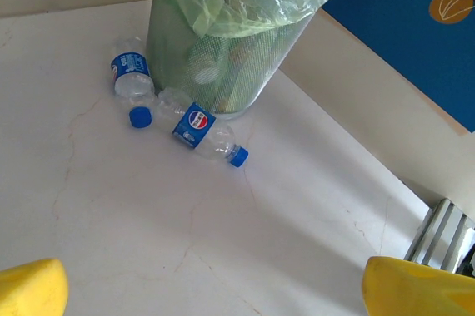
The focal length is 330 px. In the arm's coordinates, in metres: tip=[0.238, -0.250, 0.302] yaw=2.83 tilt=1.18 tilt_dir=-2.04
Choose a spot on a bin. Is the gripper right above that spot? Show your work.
Bin: at (217, 63)
Where the gripper would land: below the picture
Gap right in the picture ~ 0.067 m
Gap up in the picture ~ 0.351 m
Picture right, in the arm's axes = (cos(yaw), sin(yaw)) = (cos(2.83), sin(2.83)) = (-0.952, 0.307)
Picture up, in the arm's axes = (-sin(yaw), cos(yaw)) = (-0.307, -0.952)
Move = gap right * picture right + gap up * picture up = 0.067 * (-0.952, 0.307) + 0.351 * (-0.307, -0.952) = (-0.172, -0.314) m
New position = tip + move = (0.238, -0.250) + (-0.172, -0.314) = (0.066, -0.564) m
Distance to move = sqrt((-0.172)**2 + (-0.314)**2) = 0.358 m
Lined up (within 0.02 m)? 0.358 >= 0.02, so no
